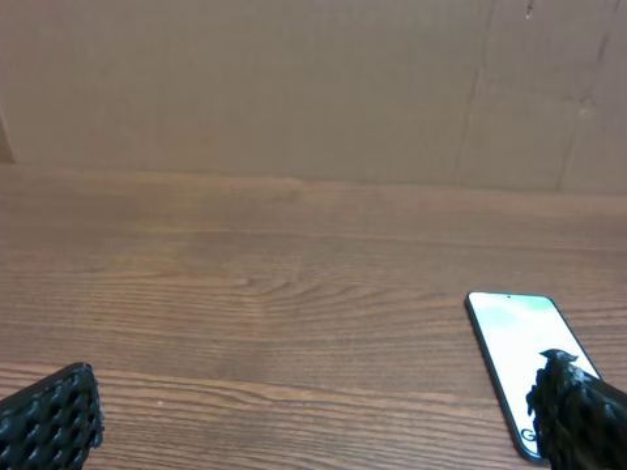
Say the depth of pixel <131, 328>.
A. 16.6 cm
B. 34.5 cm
B.
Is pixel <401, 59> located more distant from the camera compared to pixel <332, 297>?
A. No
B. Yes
B.
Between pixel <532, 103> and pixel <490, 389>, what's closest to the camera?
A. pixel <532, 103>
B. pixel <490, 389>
B.
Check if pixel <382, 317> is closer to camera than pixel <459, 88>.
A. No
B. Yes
B.
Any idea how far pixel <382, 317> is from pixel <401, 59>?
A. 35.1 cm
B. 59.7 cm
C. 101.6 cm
A.
